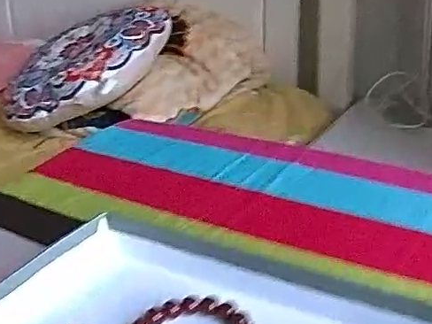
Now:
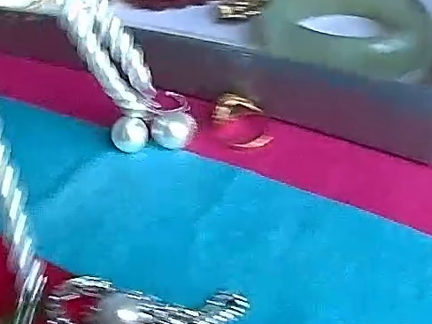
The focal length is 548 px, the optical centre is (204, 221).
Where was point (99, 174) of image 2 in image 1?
out of view
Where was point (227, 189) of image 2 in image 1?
out of view
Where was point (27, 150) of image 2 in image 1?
out of view
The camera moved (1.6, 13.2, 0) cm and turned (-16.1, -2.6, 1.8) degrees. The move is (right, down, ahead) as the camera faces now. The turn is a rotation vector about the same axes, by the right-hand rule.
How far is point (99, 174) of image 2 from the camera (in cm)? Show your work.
In image 1: out of view, so can't triangulate
Estimated depth ≈ 20.3 cm
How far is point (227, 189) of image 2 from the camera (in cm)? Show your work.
In image 1: out of view, so can't triangulate
Estimated depth ≈ 18.9 cm
